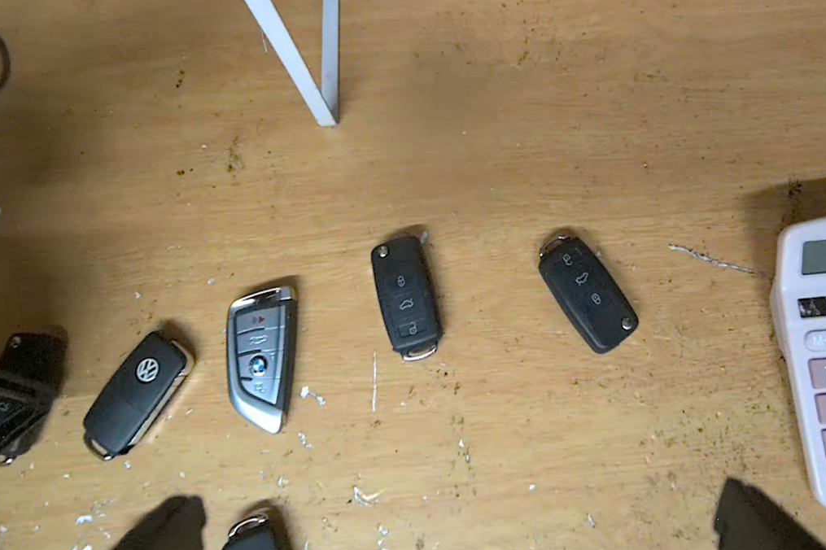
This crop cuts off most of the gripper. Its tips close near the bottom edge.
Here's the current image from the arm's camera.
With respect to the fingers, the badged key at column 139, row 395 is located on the left.
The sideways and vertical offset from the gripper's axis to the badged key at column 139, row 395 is 7.1in left and 5.6in down.
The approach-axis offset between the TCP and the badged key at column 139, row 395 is 6.9in.
